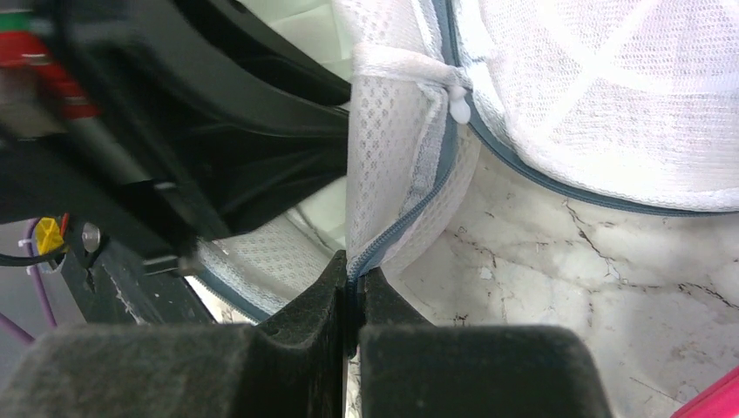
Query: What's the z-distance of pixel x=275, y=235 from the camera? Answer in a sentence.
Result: From the viewpoint of this photo, pixel x=275, y=235 is 14.9cm away.
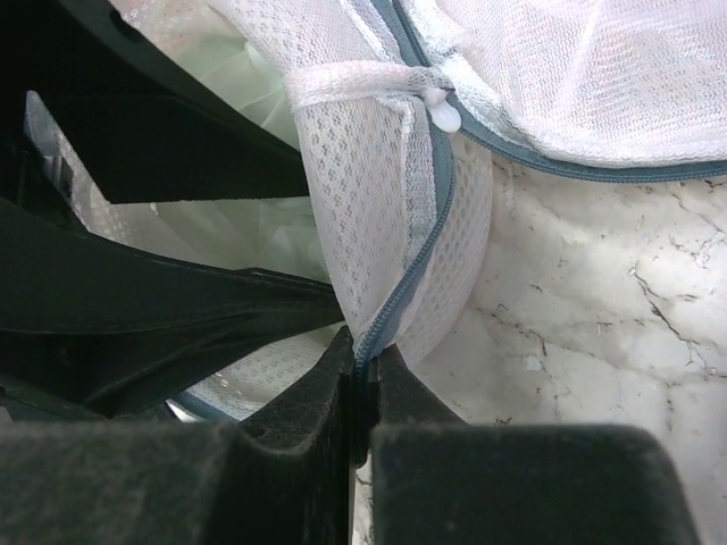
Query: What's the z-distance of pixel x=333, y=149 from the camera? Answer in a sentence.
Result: From the viewpoint of this photo, pixel x=333, y=149 is 11.8cm away.
